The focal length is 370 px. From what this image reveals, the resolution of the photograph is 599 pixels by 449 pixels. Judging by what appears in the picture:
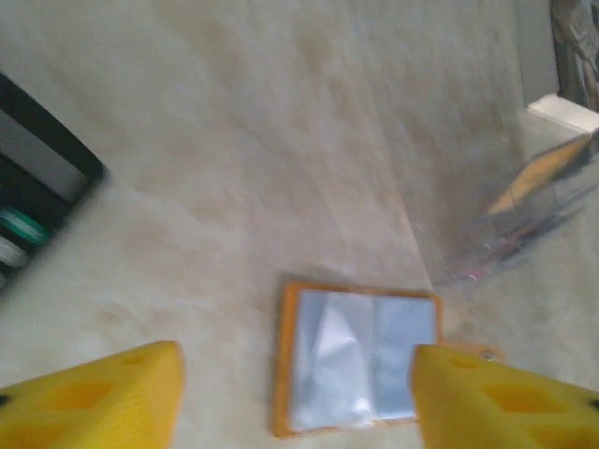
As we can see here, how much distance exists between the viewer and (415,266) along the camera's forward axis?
331 mm

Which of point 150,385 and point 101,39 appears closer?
point 150,385

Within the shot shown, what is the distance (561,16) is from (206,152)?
1.569 feet

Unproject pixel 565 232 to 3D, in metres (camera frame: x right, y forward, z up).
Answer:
(0.344, 0.459, -0.006)

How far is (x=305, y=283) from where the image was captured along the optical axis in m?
0.276

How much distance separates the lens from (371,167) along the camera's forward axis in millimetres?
322

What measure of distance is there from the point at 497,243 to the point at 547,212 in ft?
0.210

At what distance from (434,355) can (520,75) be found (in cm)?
50.7

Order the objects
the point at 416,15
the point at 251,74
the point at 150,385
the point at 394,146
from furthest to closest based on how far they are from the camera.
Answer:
the point at 416,15 → the point at 394,146 → the point at 251,74 → the point at 150,385

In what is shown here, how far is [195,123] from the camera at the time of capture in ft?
0.831

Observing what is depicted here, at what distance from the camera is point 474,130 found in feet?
1.309

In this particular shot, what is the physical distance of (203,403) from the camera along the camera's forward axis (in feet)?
0.757

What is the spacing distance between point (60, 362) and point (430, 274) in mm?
290

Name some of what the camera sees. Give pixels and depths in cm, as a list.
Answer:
- table [233, 140]: 26.5 cm
- card holder [360, 360]: 28.1 cm

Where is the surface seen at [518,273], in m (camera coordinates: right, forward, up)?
(0.249, 0.402, -0.051)

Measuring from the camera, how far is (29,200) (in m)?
0.179

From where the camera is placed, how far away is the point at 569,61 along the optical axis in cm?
43.9

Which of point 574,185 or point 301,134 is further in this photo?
point 574,185
